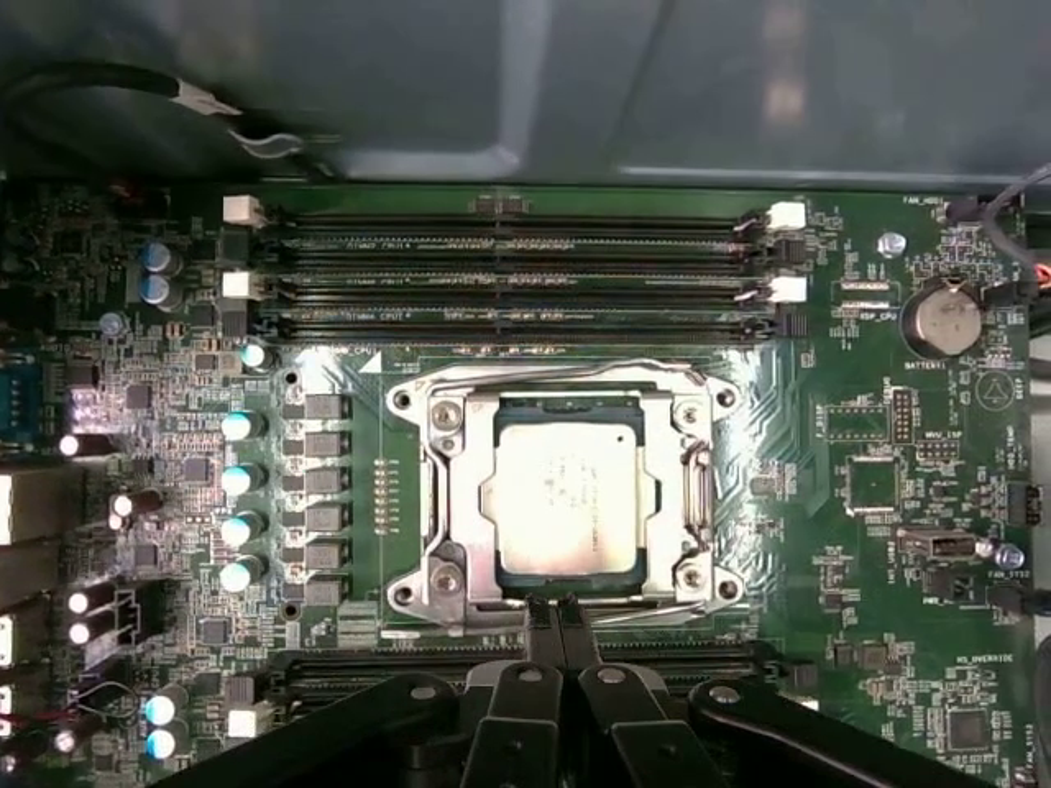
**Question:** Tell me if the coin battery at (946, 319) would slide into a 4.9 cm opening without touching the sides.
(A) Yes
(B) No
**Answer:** A

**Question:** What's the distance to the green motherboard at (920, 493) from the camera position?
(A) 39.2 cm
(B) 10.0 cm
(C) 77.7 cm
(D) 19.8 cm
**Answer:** D

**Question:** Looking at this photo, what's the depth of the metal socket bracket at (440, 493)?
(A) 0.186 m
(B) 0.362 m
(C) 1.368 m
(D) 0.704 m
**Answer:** A

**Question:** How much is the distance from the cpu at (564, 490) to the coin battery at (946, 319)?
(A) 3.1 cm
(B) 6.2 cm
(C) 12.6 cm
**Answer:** C

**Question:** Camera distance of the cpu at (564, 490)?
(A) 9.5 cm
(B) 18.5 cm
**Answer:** B

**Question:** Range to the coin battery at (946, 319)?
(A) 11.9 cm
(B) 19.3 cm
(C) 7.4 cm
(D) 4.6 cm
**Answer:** B

